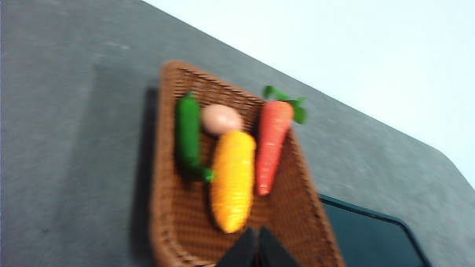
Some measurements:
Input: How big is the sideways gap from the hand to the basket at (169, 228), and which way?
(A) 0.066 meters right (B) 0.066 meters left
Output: (B) 0.066 meters left
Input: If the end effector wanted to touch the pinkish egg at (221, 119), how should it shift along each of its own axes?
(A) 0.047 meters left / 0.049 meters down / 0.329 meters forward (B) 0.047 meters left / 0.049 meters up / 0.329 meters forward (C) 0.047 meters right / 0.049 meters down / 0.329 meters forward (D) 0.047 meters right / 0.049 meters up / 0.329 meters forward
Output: (A) 0.047 meters left / 0.049 meters down / 0.329 meters forward
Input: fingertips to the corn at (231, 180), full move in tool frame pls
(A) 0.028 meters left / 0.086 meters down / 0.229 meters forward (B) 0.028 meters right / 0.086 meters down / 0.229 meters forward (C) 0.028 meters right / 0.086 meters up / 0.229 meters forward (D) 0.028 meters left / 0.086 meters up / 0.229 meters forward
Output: (A) 0.028 meters left / 0.086 meters down / 0.229 meters forward
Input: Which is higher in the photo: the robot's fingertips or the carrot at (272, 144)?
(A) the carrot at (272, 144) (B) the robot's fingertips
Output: (A) the carrot at (272, 144)
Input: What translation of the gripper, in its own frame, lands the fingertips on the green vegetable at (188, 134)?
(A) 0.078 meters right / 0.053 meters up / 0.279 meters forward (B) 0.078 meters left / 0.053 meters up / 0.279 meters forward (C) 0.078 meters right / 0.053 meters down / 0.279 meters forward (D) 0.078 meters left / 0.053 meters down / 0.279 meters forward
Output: (D) 0.078 meters left / 0.053 meters down / 0.279 meters forward
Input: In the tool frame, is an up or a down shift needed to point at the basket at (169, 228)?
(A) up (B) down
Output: (B) down
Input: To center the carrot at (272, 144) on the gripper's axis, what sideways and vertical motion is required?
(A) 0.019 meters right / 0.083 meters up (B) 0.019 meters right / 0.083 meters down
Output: (B) 0.019 meters right / 0.083 meters down
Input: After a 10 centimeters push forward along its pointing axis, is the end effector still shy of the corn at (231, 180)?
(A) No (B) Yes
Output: (B) Yes
